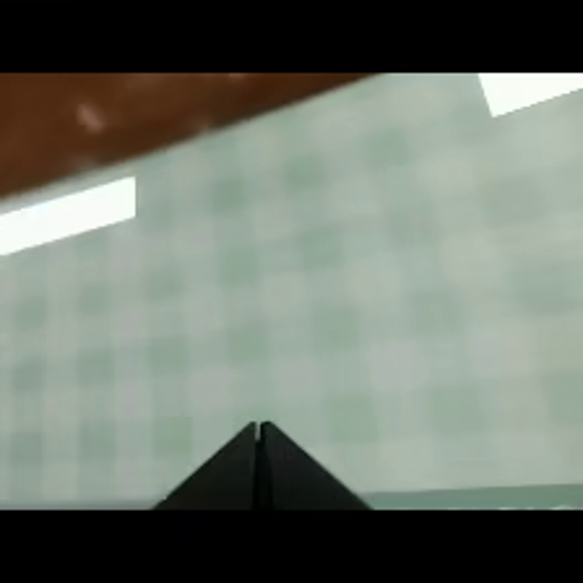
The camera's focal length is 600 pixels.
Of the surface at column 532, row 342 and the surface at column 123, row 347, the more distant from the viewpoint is the surface at column 123, row 347.
